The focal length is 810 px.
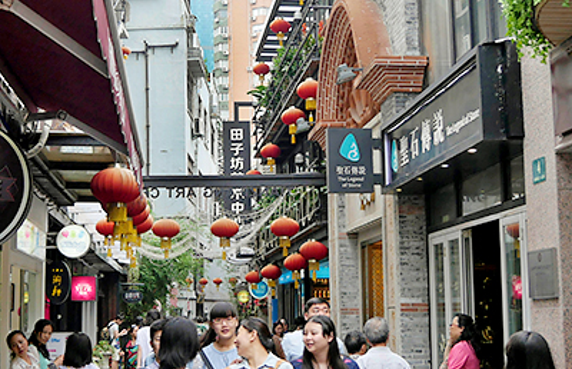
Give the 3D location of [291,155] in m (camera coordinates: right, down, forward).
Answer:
(0.13, -0.94, 27.09)

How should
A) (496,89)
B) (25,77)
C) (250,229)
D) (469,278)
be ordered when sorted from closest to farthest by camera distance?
(25,77), (496,89), (469,278), (250,229)

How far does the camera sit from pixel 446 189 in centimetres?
1162

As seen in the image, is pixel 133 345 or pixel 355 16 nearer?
pixel 355 16

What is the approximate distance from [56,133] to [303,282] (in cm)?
1335

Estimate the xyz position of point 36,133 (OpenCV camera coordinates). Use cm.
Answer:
(-300, -62, 957)

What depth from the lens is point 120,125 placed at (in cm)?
611

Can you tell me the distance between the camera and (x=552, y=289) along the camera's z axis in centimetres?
770

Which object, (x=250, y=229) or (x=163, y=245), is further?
(x=250, y=229)

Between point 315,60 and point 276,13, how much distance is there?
8986mm

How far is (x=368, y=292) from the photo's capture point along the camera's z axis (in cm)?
1565

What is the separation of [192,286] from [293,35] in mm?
30225

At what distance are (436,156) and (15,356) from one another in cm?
546

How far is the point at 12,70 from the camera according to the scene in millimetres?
6993

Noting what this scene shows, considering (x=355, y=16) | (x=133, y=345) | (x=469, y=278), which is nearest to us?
(x=469, y=278)

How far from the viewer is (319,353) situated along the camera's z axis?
5.99m

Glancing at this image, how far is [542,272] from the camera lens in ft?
25.9

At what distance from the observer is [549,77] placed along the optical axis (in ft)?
26.1

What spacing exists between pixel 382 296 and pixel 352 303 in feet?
3.03

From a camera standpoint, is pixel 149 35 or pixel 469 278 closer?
pixel 469 278

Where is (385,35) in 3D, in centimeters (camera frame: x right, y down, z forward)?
(156, -238, 1356)

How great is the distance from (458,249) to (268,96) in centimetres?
1737

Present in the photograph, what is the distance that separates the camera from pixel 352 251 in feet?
52.6
